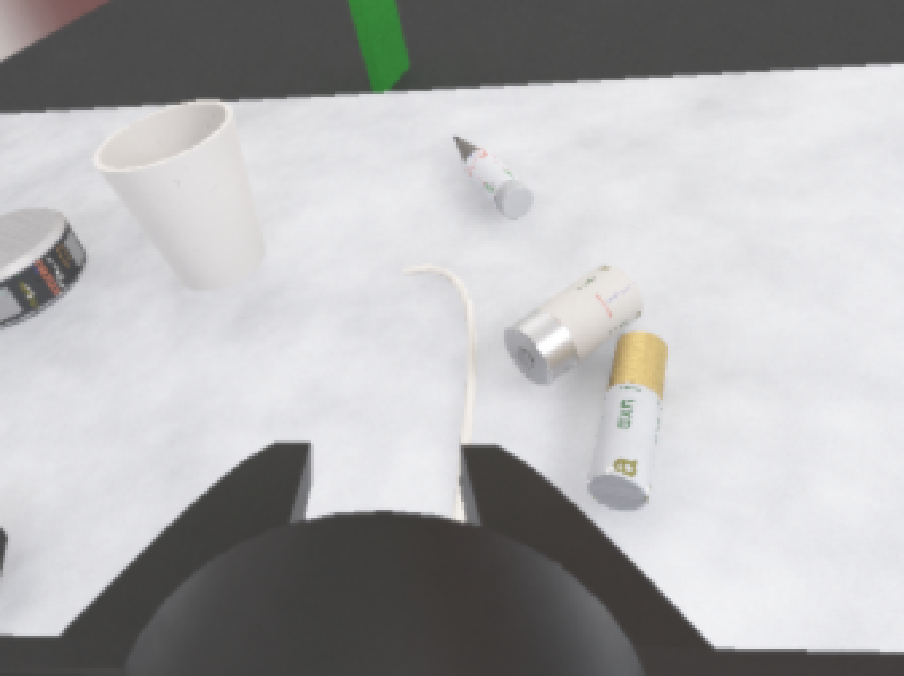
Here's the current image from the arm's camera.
What movement along the gripper's own three axes takes its tips to the marker? Use centimetres. Leave out the unit. Count right and up and forward as positive.
(+5.6, +4.2, +23.8)
What lateral correction lines the TCP up with the can? Use centimetres. Leave out the unit. Count right as positive.
-21.0
In order to align with the battery located at (x=572, y=323), should the arm translate left or right?
right
how much further forward from fingertips to the battery located at (x=572, y=323)
Use centimetres. Leave out the unit.
12.2
Along the approach direction, how far must the gripper still advance to reach the can? Use centimetres. Leave out the unit.
24.6
fingertips—the battery located at (x=629, y=422) distance? Use centimetres. Leave out the unit.
11.6
What is the distance that the fingertips are from the spot at pixel (x=897, y=430)? Use centimetres. Leave out the unit.
18.1
